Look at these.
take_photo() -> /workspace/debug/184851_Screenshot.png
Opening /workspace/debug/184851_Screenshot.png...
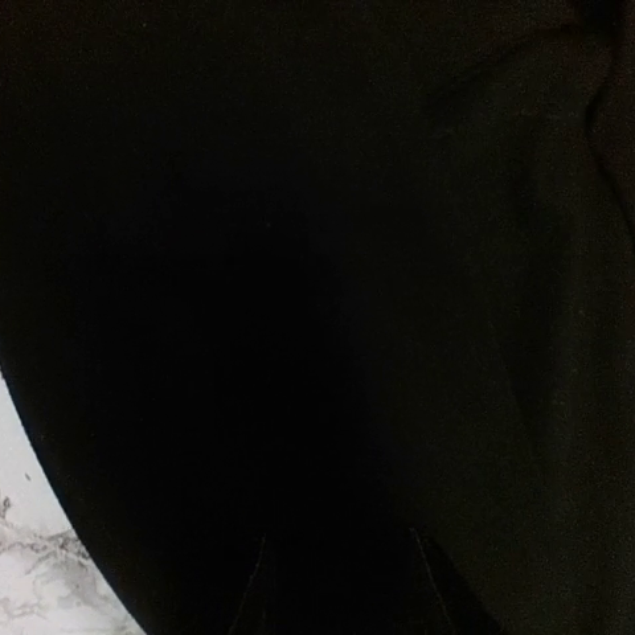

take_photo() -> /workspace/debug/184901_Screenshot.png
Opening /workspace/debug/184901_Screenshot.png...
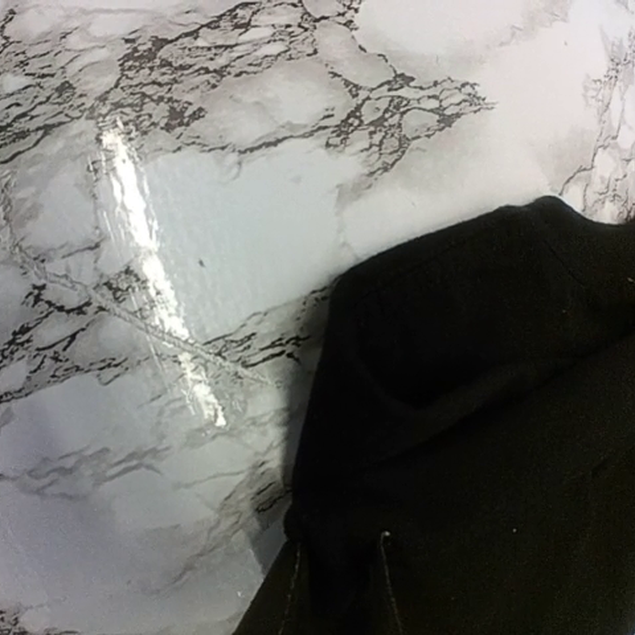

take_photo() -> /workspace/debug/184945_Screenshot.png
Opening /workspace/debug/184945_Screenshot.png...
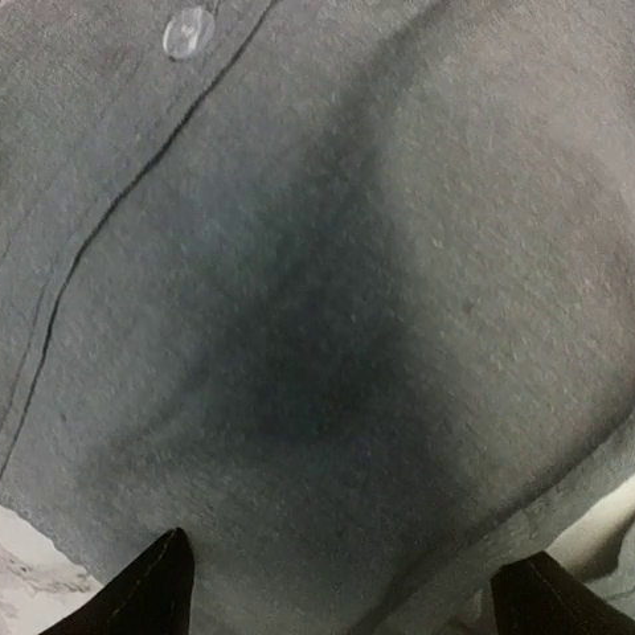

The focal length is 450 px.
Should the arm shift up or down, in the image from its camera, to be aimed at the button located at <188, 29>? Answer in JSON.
{"answer": "up"}

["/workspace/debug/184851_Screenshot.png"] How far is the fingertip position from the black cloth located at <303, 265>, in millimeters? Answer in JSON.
{"answer_mm": 67}

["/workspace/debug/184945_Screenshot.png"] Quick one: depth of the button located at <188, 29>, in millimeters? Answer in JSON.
{"answer_mm": 90}

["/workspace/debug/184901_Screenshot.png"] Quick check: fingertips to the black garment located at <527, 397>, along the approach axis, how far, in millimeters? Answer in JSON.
{"answer_mm": 50}

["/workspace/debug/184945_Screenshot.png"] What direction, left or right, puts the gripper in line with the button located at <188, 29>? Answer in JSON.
{"answer": "left"}

